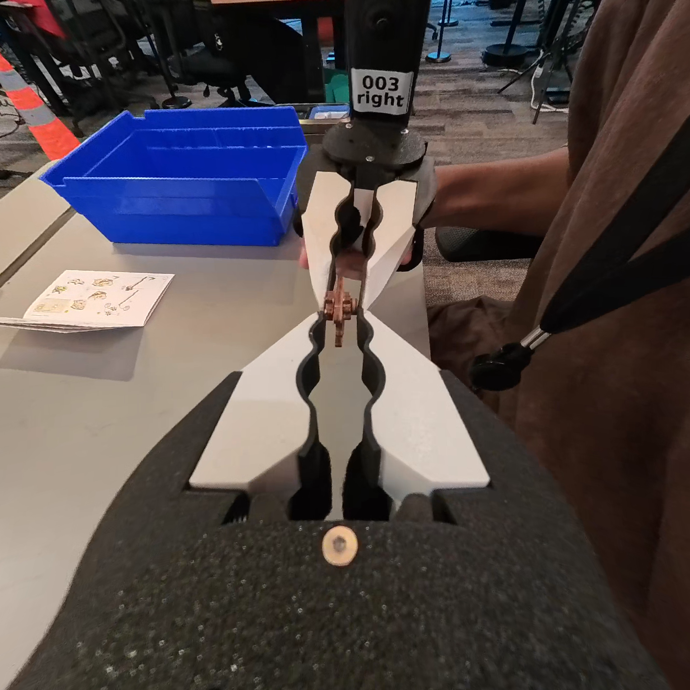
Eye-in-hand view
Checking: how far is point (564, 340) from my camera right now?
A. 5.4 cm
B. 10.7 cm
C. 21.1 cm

C.

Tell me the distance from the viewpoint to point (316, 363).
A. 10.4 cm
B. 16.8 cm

A.

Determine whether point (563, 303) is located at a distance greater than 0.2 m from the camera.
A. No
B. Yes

A.

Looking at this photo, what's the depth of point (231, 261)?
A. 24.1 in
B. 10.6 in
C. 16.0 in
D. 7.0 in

C.

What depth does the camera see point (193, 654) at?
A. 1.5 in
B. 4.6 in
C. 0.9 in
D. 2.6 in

A.

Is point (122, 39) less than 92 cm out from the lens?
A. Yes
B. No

B.

